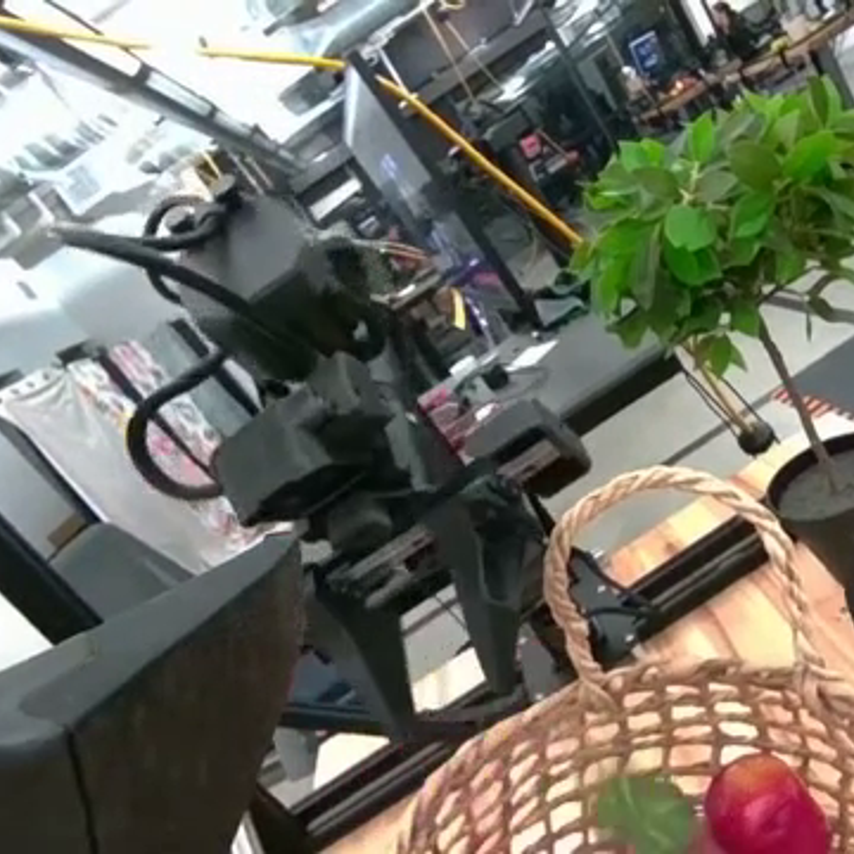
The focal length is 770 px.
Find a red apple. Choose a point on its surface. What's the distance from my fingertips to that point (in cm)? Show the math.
Where the fingertips would meet: at (589, 562), depth ≈ 10.9 cm
Red apple: at (767, 819), depth ≈ 39.7 cm
Ahead = object depth - fingertip depth = 39.7 - 10.9 = 28.8 cm
Right of the fingertips ≈ 12.2 cm
Down from the fingertips ≈ 18.4 cm
Distance = √(ahead² + right² + down²) = √(28.8² + 12.2² + 18.4²) = 36.3 cm
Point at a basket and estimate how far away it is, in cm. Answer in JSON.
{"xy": [667, 719], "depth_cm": 43.7}
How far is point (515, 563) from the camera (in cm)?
33.8
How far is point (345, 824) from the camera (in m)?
0.790
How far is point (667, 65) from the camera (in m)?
5.006
